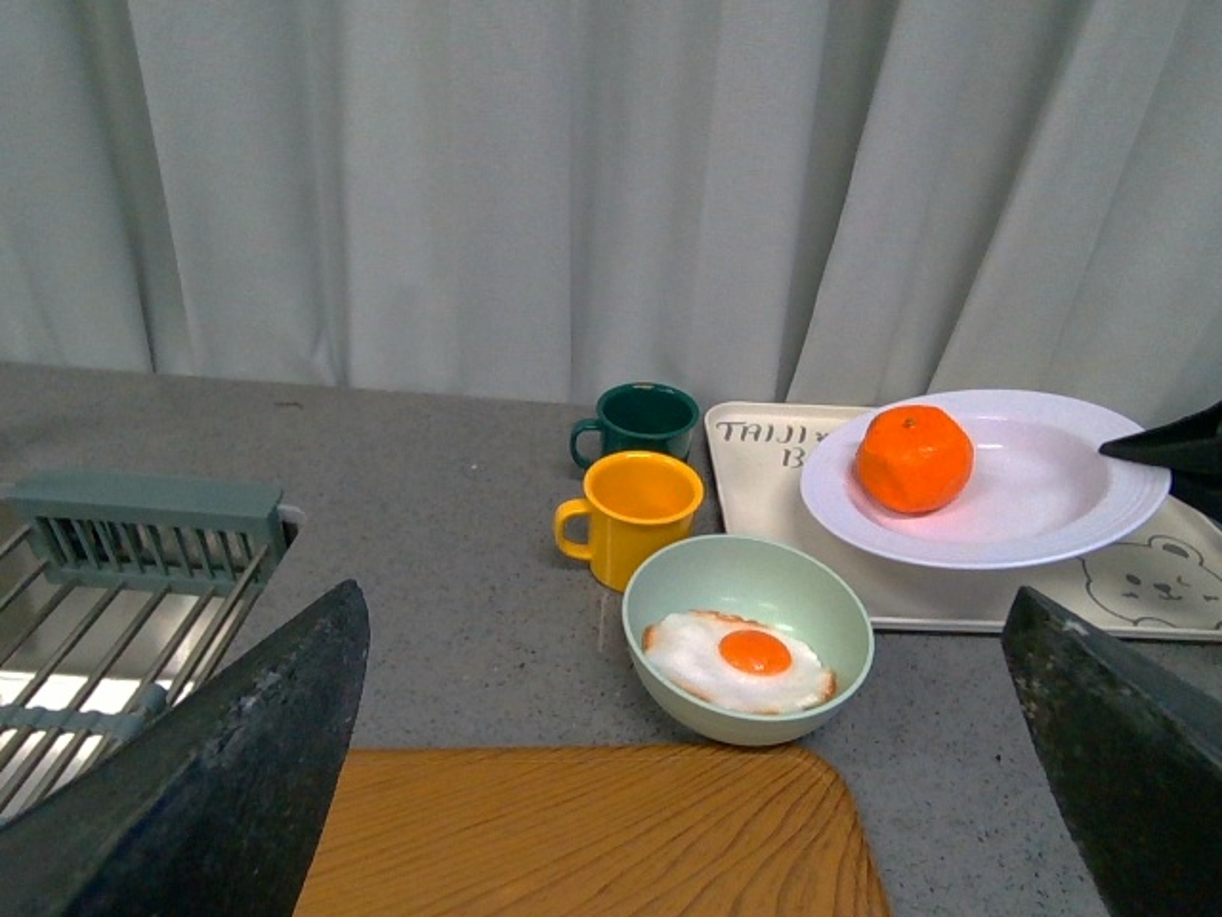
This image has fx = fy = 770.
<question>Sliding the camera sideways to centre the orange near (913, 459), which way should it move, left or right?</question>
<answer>right</answer>
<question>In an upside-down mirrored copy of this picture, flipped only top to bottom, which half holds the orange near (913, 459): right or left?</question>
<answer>right</answer>
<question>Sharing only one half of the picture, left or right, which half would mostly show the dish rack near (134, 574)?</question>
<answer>left</answer>
